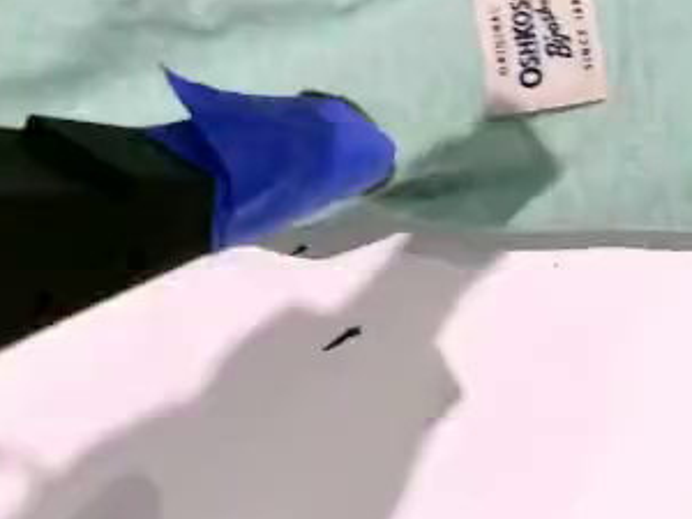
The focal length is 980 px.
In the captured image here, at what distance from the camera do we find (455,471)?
161 mm

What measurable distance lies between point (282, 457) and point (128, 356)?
0.117ft

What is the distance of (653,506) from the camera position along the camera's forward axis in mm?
151

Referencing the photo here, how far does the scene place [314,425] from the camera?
17.1cm

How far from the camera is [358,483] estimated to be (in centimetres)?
16.6

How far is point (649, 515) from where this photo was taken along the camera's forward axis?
151 mm

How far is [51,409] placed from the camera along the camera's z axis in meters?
0.189

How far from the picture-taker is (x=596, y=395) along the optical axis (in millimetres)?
156

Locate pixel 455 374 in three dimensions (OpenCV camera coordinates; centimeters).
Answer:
(1.8, 2.1, 16.5)

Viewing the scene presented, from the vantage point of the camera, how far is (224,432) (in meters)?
0.176

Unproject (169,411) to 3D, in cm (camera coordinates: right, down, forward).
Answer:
(-2.9, 2.8, 18.1)

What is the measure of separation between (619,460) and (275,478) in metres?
0.056

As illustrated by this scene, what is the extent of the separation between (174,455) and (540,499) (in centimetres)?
6.3

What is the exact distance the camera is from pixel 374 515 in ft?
0.540

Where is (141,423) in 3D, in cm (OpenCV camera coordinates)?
(-3.4, 3.0, 18.2)
